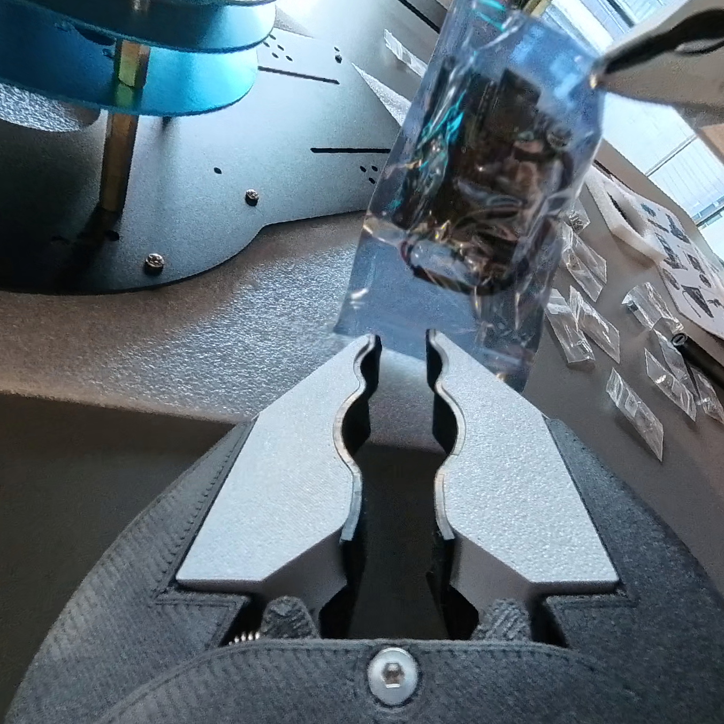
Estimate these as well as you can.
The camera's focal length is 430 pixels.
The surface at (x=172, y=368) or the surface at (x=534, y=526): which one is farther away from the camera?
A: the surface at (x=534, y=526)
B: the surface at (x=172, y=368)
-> B
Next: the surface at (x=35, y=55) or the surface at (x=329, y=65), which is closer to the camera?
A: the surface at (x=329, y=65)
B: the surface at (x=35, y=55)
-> B
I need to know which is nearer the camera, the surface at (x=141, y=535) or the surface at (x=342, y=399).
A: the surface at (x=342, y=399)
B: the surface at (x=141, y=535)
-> B
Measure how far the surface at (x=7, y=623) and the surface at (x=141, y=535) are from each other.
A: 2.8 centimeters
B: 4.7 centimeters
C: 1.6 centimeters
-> B
